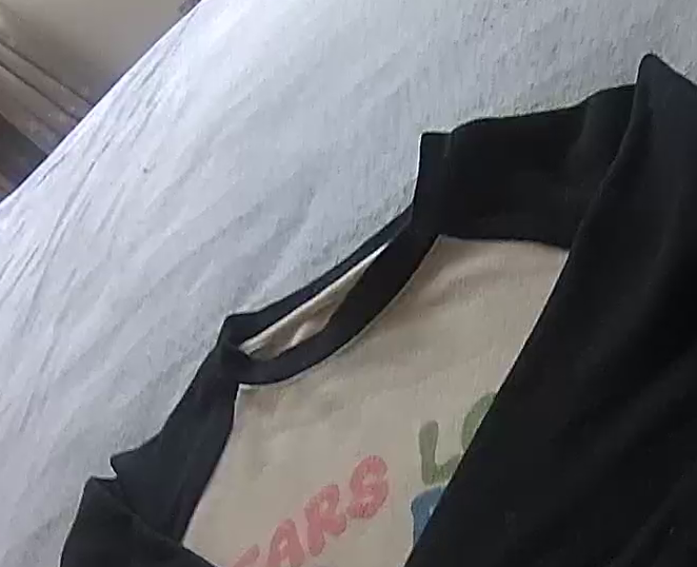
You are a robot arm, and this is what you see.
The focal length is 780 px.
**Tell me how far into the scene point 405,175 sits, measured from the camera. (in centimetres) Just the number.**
40.6

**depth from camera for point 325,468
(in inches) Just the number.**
11.8

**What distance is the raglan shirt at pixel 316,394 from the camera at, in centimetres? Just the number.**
33.5

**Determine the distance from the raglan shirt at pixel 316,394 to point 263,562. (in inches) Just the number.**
3.0

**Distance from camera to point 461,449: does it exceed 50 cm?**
no

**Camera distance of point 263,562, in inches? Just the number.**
11.5

